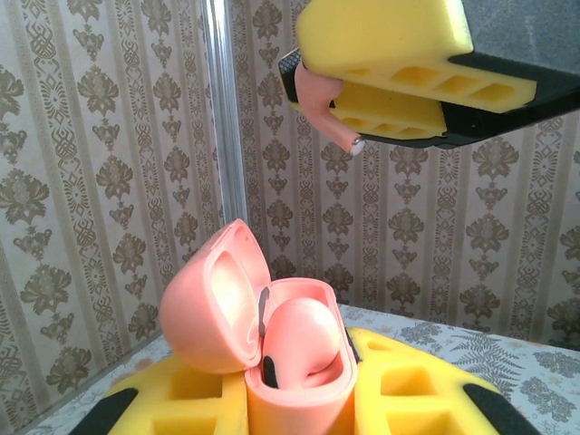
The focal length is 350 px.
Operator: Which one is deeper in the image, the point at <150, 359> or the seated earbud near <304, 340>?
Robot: The point at <150, 359>
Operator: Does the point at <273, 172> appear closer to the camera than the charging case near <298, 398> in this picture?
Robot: Nope
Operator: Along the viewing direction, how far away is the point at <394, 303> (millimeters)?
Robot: Approx. 739mm
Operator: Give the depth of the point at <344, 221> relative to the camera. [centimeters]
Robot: Approx. 74.2cm
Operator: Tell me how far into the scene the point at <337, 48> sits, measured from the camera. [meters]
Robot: Approx. 0.085m
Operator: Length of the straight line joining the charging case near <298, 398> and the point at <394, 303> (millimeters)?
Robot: Approx. 730mm
